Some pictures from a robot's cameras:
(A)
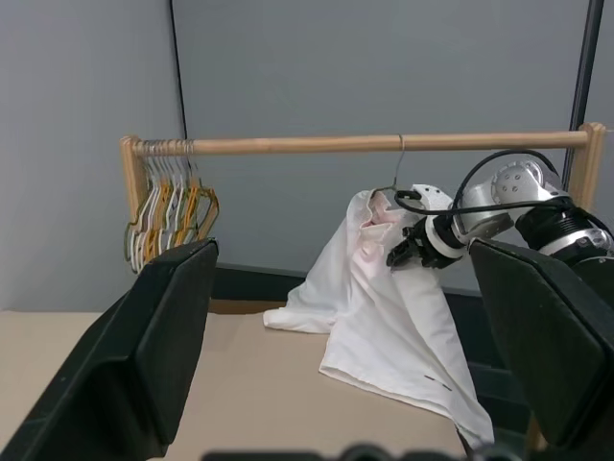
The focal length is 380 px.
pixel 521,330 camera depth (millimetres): 81
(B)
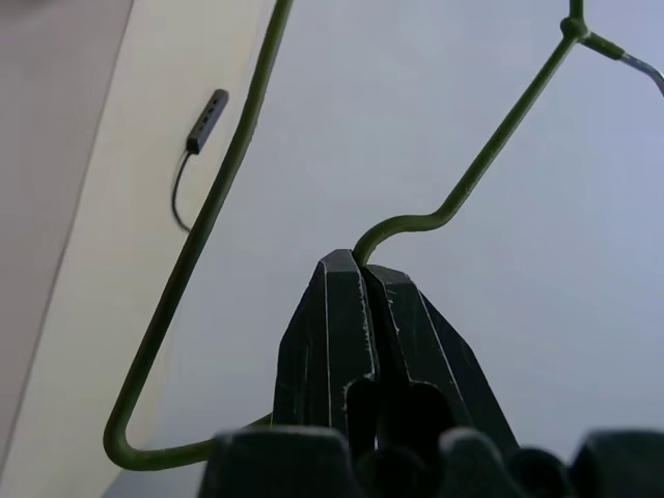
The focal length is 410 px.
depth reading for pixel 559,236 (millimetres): 617
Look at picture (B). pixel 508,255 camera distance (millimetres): 616
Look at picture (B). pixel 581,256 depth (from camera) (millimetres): 619
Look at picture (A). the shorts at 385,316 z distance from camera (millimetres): 625
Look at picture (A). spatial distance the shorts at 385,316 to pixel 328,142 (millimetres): 310
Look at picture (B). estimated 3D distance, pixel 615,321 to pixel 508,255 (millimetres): 203
